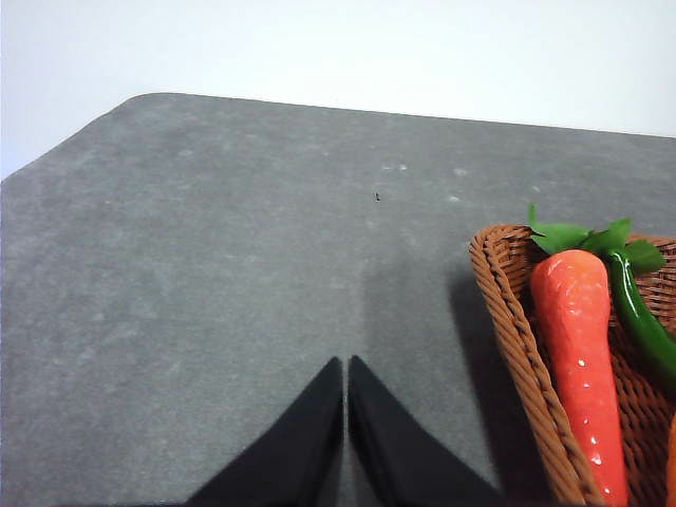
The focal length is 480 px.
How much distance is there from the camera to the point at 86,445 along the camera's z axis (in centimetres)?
23.2

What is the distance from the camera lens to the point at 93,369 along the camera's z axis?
272 millimetres

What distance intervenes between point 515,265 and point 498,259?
41 millimetres

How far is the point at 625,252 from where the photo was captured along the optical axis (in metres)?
0.295

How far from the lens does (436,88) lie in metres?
0.708

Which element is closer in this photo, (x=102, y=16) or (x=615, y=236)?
(x=615, y=236)

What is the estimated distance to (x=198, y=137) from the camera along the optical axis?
586 millimetres

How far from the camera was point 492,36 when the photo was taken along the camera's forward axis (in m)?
0.667

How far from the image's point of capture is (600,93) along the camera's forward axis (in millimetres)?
707

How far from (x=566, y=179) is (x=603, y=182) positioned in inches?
1.74

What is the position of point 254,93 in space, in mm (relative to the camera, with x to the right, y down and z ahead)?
(-145, -237, 715)

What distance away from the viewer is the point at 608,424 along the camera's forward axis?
218 millimetres

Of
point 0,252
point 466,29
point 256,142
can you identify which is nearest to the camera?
point 0,252

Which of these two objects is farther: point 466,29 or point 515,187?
point 466,29

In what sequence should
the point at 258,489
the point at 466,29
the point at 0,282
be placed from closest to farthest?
the point at 258,489 → the point at 0,282 → the point at 466,29

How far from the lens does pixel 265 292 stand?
1.128 ft

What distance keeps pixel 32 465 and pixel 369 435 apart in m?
0.212

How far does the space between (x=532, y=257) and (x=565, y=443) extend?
6.01 inches

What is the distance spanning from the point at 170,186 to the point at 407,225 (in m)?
0.232

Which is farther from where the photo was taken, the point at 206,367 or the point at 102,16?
the point at 102,16

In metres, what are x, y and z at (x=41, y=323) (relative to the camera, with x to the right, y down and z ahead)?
(-0.192, 0.044, 0.299)

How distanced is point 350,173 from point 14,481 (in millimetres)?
399

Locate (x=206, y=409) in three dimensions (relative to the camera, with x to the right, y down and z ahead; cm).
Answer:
(-7.7, 8.3, 25.6)
